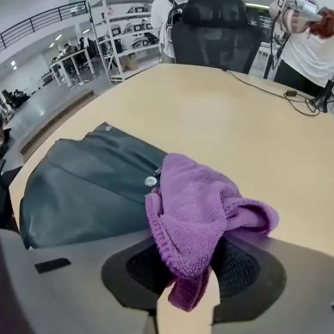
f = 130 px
- Which object, the surface at column 134, row 182 or the cloth at column 194, row 206, has more distance to the camera?
- The surface at column 134, row 182
- Where along the depth axis is the surface at column 177, row 133, counting from the camera?
- 300 millimeters
- How far back from the lens is the surface at column 129, row 63?
- 2502 millimeters
- please estimate depth for the surface at column 231, row 203
- 89 millimeters
- Give the depth of the surface at column 227, row 79 relative to the camera.
- 461 millimeters
